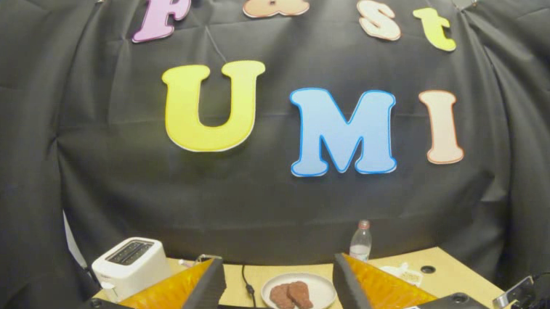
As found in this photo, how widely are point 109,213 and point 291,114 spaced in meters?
0.800

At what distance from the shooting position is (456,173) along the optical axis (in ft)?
2.171

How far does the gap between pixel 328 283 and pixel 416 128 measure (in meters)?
0.620

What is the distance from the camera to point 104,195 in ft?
2.286

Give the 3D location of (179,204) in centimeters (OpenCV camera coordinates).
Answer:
(-32.1, 19.1, 71.1)

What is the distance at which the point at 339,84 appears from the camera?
2.215 ft

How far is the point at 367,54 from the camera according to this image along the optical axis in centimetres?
66.8

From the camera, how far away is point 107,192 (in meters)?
0.696

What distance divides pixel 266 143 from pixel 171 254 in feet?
1.941

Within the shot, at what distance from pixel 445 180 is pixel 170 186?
3.154 feet

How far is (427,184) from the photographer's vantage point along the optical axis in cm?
67.3

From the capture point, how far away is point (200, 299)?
0.294 feet

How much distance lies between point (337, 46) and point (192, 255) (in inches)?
38.39

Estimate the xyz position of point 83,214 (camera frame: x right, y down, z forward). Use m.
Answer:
(-0.758, 0.266, 0.650)

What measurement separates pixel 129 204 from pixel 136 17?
33.59 inches

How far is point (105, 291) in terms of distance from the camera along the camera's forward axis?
1.111ft

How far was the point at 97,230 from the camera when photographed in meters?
0.670

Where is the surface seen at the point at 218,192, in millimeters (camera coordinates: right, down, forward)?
(-179, 137, 708)
